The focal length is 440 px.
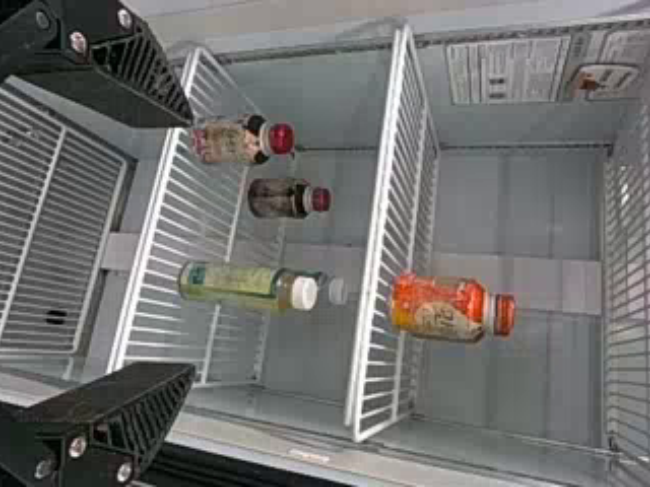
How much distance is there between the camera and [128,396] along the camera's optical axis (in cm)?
14.0

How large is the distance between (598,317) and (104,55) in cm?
73.3

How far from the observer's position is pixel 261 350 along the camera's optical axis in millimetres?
824

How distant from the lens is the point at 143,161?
1053mm

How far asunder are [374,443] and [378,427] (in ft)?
0.13

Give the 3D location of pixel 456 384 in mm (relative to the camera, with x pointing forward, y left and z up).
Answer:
(698, -211, -227)

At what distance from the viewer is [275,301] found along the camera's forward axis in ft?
1.79

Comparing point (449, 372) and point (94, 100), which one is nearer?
point (94, 100)

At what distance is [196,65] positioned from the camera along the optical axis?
1.933 feet

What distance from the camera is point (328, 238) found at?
2.754 feet

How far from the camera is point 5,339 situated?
0.83m

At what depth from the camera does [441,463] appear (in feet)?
1.28

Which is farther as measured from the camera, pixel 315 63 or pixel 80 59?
pixel 315 63

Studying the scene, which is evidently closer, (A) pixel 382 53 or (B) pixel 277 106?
(A) pixel 382 53

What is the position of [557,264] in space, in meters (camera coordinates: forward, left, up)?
(0.683, -0.372, -0.034)

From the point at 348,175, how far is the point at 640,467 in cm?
62.2

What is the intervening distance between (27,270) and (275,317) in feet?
1.56

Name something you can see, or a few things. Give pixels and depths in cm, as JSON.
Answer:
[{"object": "white cap", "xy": [303, 295], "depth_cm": 55.2}]
